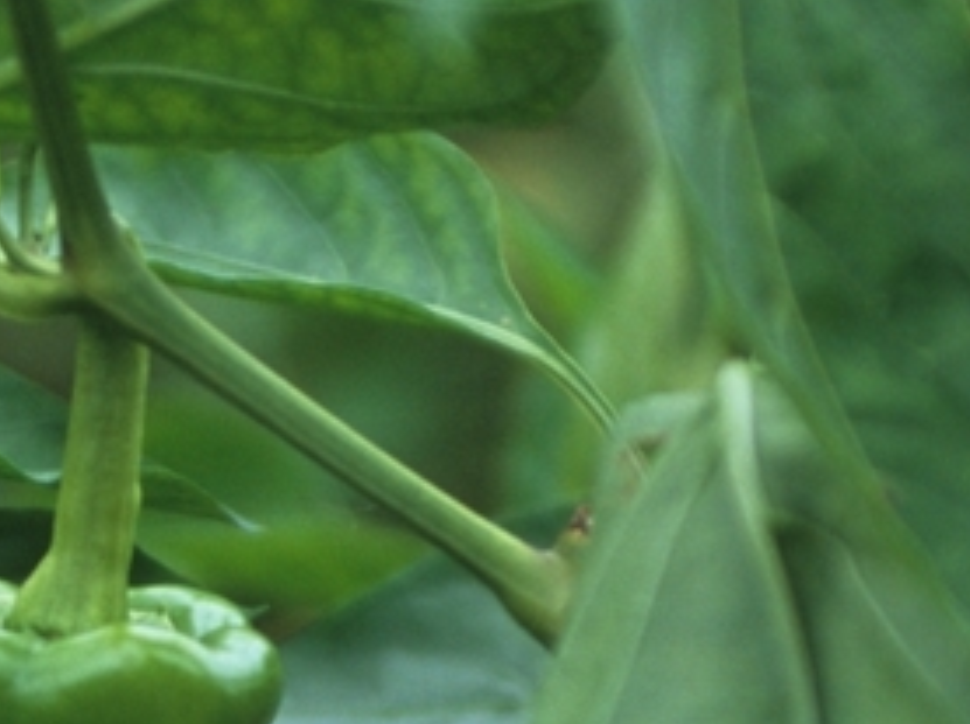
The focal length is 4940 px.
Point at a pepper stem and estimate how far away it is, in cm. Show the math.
Position in the image: (92, 487)
Edges: (71, 631), (120, 334)
Size in pixels = sqrt((120 - 71)^2 + (631 - 334)^2) = 301 px
True size ≈ 2.8 cm
Distance = focal length * true size / size in pixels = 4940 * 2.8 / 301 = 46.0 cm
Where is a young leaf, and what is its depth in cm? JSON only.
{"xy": [779, 194], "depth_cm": 40.1}
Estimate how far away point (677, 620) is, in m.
0.42
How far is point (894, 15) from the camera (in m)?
0.41
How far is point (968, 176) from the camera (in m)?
0.40
